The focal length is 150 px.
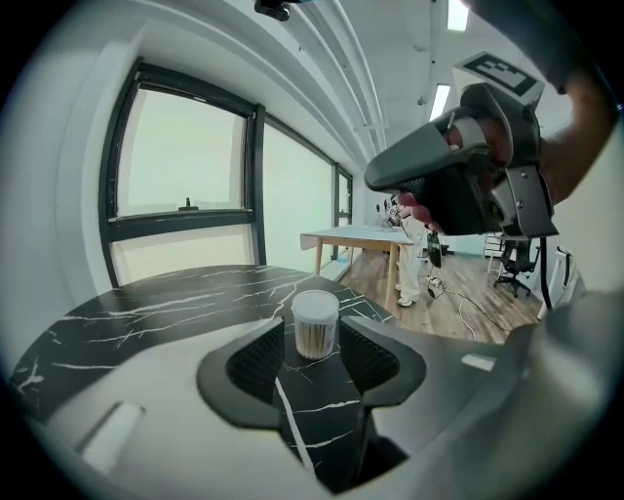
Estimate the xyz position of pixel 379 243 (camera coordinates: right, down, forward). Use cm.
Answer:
(44.2, -2.9, 89.8)

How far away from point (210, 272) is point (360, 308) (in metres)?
0.46

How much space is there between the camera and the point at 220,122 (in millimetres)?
705

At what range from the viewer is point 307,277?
0.42 m

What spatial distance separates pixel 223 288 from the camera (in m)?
0.34

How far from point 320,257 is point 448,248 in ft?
11.42

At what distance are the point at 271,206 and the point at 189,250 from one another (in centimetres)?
73.1

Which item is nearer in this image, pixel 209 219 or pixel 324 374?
pixel 324 374

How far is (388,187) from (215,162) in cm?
105.8

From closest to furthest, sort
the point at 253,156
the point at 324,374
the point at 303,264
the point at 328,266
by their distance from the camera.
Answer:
the point at 324,374
the point at 253,156
the point at 303,264
the point at 328,266

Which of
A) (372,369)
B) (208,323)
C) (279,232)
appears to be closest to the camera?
(372,369)

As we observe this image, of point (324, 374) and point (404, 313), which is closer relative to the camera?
point (324, 374)

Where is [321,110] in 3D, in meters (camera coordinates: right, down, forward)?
(0.102, -1.370, 1.155)

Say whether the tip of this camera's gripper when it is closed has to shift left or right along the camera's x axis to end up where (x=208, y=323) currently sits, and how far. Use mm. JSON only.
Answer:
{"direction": "left", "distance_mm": 186}

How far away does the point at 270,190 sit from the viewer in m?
1.19

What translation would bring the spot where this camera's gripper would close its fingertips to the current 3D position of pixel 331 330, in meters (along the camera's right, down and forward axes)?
(0.017, 0.044, 0.050)

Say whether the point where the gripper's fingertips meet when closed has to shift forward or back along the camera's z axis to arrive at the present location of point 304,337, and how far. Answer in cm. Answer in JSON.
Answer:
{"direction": "forward", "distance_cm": 4.7}

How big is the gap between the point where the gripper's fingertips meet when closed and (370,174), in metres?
0.13

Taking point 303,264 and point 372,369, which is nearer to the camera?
point 372,369

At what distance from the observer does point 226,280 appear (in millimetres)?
380

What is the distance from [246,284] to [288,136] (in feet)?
5.05

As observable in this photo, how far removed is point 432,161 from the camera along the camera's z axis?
7.8cm

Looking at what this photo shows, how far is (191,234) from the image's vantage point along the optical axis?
27.80 inches

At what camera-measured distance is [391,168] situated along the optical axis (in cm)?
10.6

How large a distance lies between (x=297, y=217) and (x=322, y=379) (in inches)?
60.89

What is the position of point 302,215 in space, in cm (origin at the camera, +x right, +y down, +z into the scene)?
(-9.6, -37.9, 167.6)

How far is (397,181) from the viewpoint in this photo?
0.360 ft
